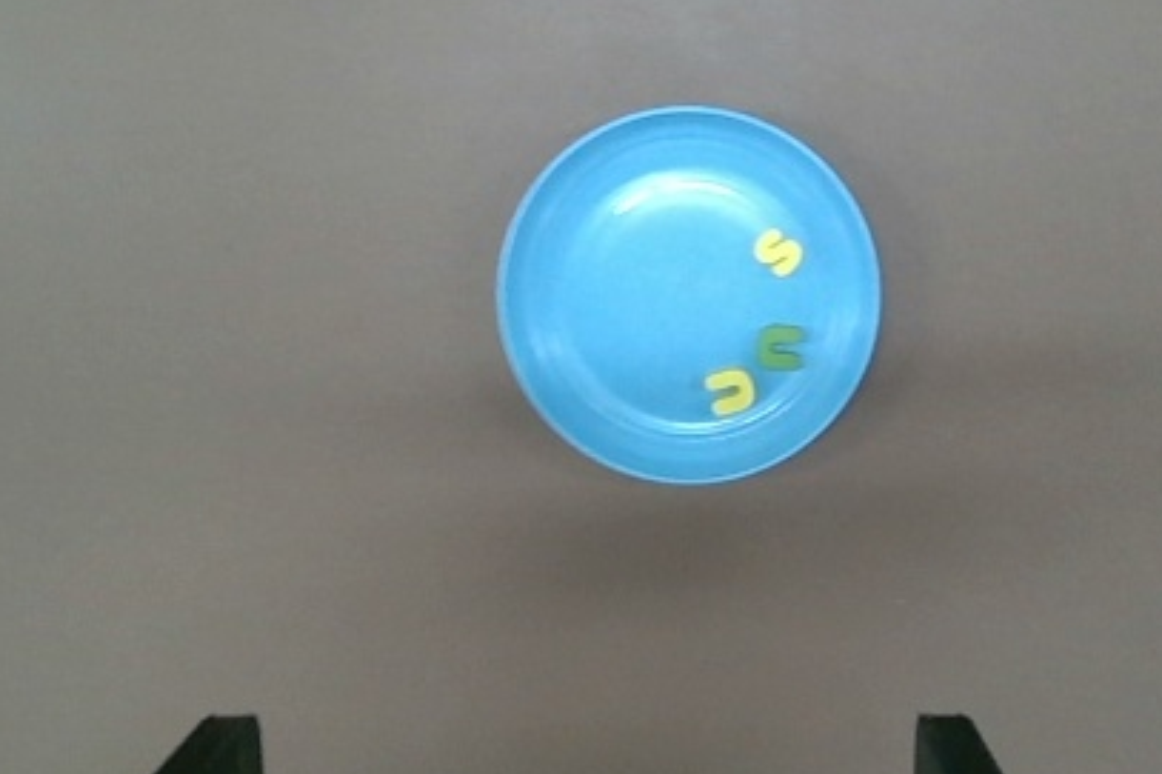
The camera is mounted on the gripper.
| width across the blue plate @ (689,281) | 19.7 cm |
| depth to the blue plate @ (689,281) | 59.1 cm |
